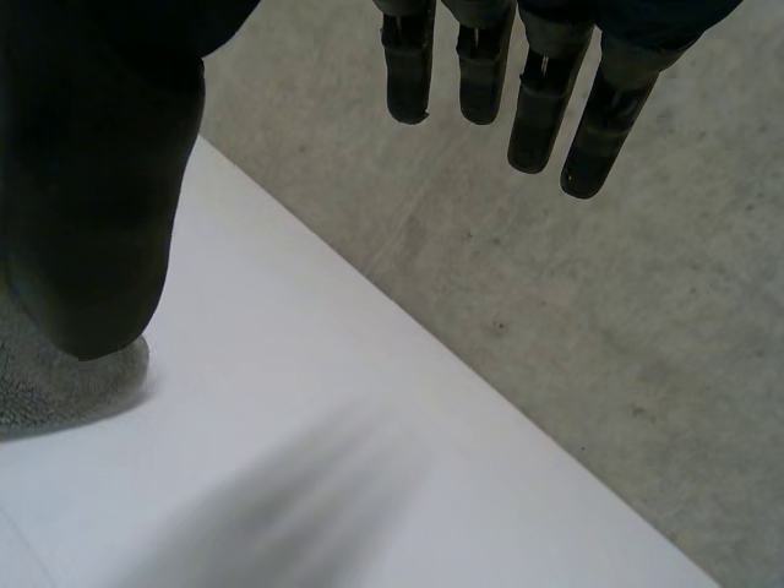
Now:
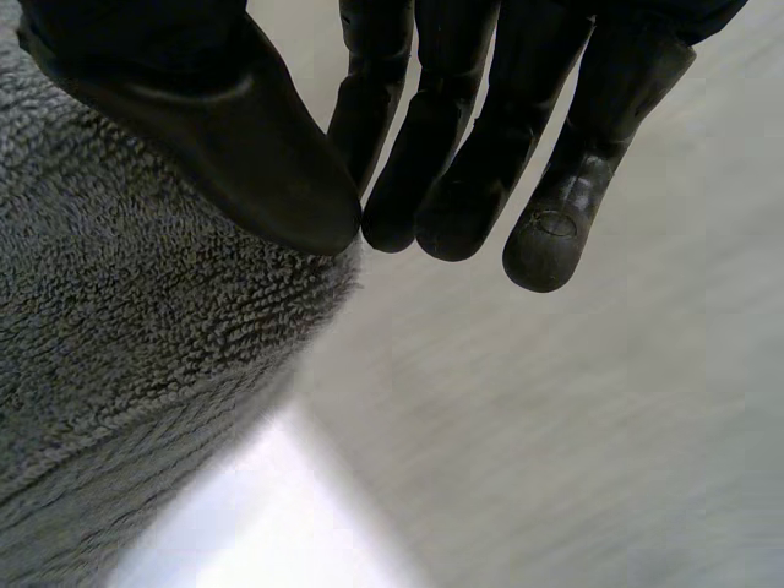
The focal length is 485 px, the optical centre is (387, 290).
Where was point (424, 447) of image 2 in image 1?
[668, 407]
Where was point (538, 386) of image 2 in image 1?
out of view
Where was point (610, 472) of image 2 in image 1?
out of view
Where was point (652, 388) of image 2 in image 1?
out of view
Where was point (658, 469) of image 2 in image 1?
out of view
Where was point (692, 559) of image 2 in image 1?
out of view
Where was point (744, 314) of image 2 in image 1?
out of view
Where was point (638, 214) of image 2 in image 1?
out of view
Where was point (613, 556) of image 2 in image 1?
out of view
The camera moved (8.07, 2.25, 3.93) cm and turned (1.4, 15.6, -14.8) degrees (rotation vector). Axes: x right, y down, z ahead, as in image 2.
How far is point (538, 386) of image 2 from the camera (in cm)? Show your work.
Match in image 1: out of view, so can't triangulate
Depth ≈ 58.6 cm
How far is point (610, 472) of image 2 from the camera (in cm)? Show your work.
Match in image 1: out of view, so can't triangulate
Depth ≈ 57.3 cm
